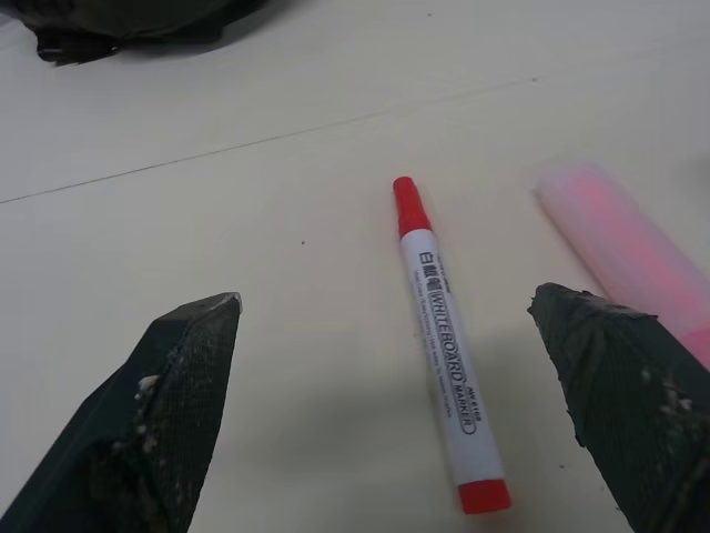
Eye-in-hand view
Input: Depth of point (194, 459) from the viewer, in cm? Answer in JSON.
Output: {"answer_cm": 7.3}
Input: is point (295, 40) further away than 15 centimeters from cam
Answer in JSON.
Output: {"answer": true}
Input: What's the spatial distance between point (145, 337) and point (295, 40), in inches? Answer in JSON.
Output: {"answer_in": 11.0}
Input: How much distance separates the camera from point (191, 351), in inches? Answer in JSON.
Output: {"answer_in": 2.9}
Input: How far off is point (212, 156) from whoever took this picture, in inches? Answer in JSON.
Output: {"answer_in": 9.5}
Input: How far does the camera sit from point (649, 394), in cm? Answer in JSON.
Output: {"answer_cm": 6.4}
